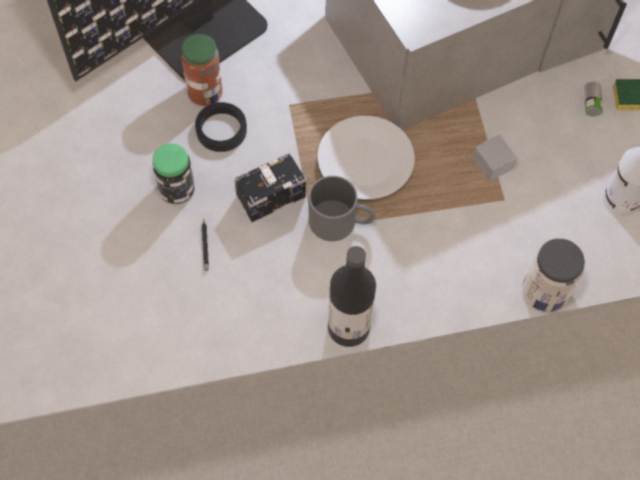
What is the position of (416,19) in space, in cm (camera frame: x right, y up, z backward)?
(17.0, 38.9, -187.9)

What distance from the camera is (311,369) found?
8.684 ft

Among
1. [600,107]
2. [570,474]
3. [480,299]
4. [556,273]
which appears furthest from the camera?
[570,474]

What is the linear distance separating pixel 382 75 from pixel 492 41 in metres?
0.215

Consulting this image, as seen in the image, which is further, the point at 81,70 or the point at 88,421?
the point at 88,421

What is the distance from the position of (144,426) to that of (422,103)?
3.577ft

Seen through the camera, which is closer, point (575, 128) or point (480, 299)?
point (480, 299)

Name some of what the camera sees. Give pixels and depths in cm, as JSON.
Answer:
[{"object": "pencil", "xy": [205, 246], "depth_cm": 195.7}]

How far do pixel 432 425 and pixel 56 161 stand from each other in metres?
1.124

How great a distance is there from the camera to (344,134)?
206.4 cm

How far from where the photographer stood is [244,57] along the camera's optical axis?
2.155m

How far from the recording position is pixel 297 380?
103.69 inches

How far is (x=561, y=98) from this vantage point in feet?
6.961

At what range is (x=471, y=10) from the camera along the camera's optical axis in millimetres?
1889

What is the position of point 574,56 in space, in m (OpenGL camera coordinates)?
(0.513, 0.370, -2.146)

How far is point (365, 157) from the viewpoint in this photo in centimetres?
205.1

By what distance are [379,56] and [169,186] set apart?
0.460 meters

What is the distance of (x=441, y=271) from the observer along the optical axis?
1951 mm
